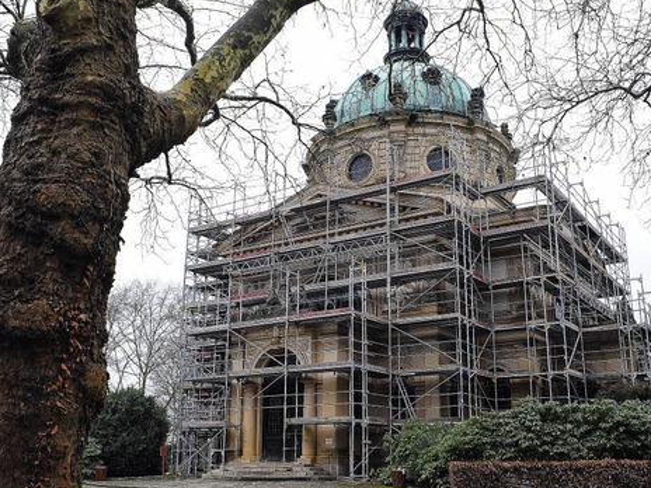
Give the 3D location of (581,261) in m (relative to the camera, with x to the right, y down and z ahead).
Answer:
(11.42, 0.78, 31.57)

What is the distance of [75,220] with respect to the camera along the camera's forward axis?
2.69 metres

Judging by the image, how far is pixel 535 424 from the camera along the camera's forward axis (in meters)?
15.6

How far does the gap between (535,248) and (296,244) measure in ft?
31.2

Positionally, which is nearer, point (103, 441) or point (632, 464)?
point (632, 464)

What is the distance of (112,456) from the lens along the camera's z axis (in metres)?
29.6

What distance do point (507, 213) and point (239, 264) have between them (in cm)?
1132

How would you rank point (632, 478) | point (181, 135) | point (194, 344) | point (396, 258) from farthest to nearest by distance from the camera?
point (194, 344) → point (396, 258) → point (632, 478) → point (181, 135)

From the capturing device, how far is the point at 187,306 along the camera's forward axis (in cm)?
3157

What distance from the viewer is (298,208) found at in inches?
1136

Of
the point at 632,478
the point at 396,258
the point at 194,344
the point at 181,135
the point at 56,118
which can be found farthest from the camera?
the point at 194,344

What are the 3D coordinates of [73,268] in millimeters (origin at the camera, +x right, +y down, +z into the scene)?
(-923, 90, 2687)

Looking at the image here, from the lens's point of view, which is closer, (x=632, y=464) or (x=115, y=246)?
(x=115, y=246)

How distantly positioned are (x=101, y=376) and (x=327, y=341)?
24.4 m

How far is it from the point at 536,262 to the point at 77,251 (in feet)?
90.7

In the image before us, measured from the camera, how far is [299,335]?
27.2 m

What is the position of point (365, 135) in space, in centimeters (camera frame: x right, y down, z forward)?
(194, -525, 3457)

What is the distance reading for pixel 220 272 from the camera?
3101 cm

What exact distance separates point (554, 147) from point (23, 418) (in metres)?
6.73

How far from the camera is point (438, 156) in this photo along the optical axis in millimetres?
33580

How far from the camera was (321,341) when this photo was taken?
27053 mm

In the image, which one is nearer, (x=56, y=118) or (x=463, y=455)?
(x=56, y=118)

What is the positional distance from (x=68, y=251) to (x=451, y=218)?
926 inches
